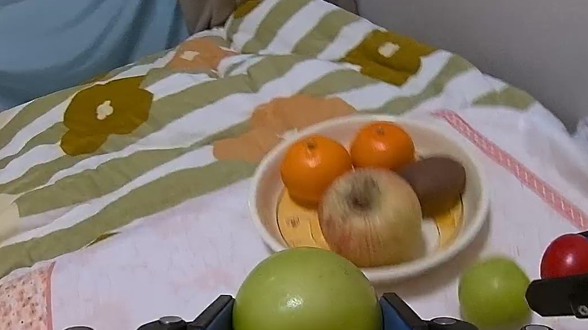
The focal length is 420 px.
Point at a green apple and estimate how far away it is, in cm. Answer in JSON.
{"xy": [308, 320], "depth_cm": 12.2}
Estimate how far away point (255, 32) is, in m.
1.13
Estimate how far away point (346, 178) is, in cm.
29.7
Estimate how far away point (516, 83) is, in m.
1.00
